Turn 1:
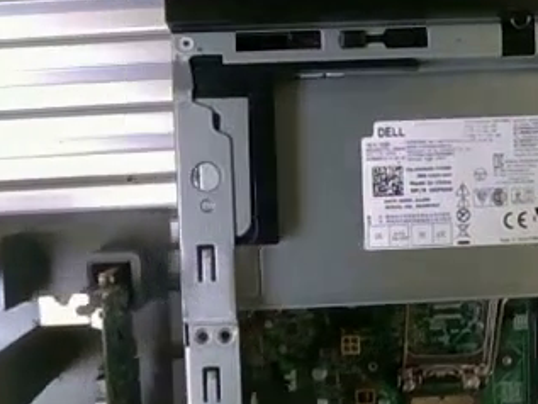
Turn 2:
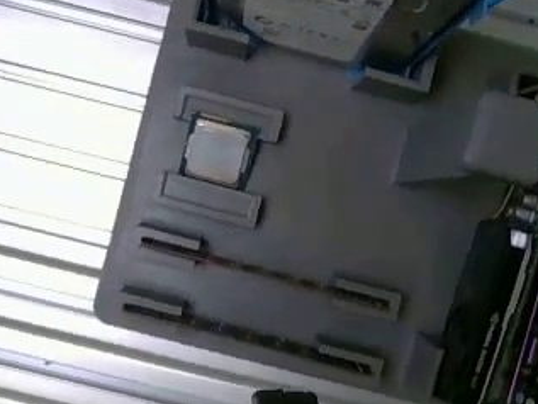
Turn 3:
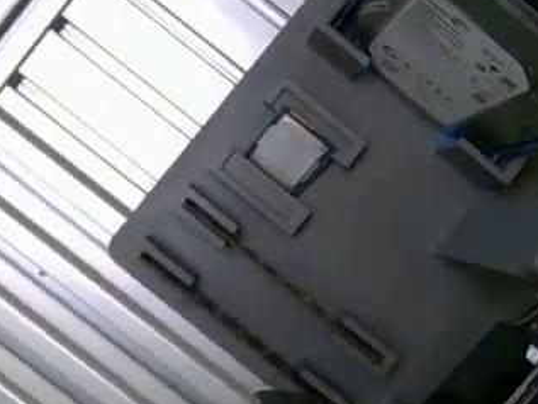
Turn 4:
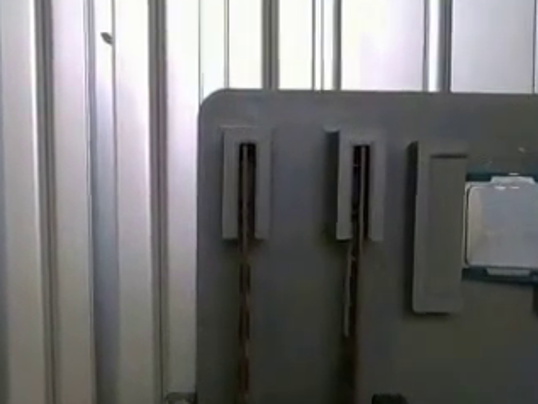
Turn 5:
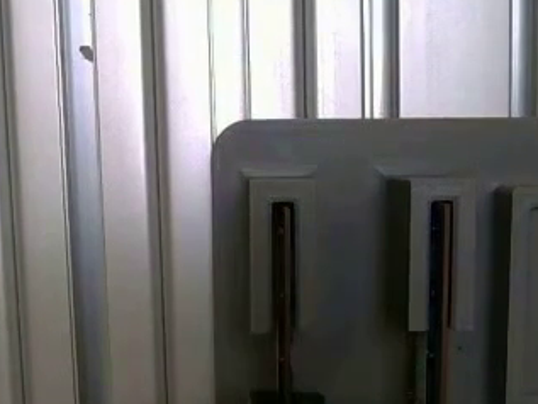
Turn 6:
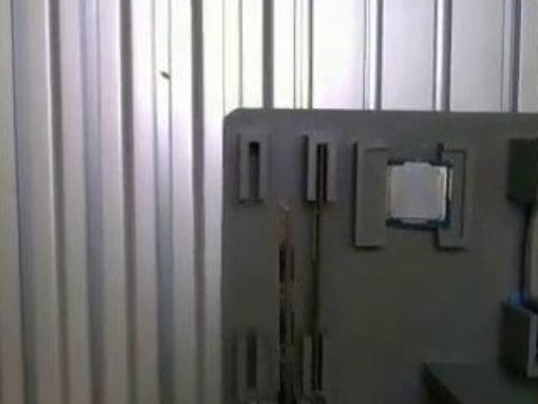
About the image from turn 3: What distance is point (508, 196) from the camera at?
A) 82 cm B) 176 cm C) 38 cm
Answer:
C)
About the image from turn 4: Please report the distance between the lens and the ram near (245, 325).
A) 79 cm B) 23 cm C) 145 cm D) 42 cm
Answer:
B)
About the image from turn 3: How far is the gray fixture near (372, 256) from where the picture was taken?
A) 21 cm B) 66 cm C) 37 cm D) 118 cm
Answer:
C)
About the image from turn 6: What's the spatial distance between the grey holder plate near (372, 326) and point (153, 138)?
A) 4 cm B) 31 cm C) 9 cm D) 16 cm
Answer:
D)
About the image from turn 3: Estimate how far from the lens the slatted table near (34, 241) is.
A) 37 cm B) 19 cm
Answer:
A)
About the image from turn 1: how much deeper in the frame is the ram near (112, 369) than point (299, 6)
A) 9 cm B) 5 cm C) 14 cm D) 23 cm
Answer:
A)
